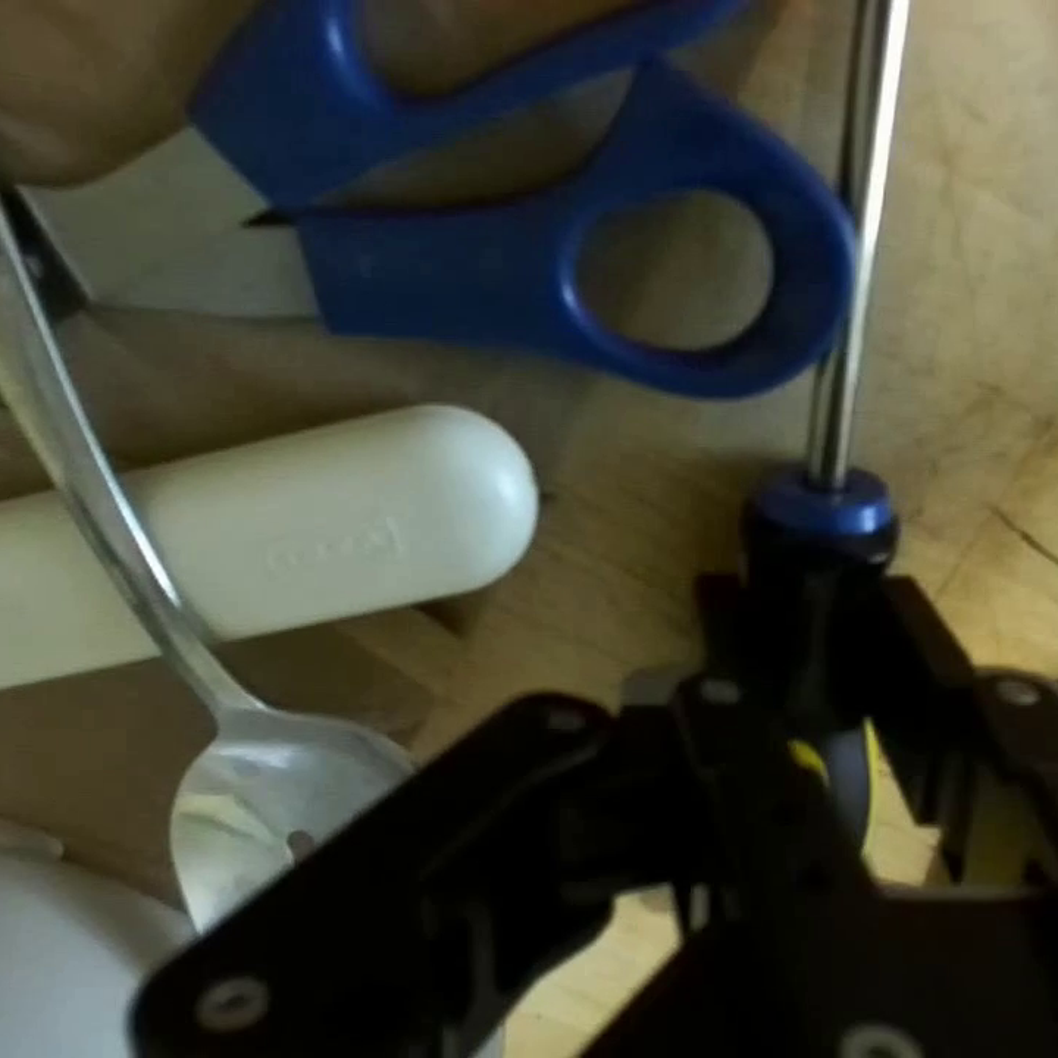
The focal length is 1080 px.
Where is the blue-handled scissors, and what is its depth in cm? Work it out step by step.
Location: (456, 276)
Edges: (30, 199), (836, 199)
Apparent size = 836 - 30 = 806 px
True size ≈ 10.6 cm
Depth = focal length * true size / apparent size = 1080 * 10.6 / 806 = 14.2 cm
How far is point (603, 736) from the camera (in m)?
0.12
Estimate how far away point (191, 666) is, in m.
0.16
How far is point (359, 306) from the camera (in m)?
0.15
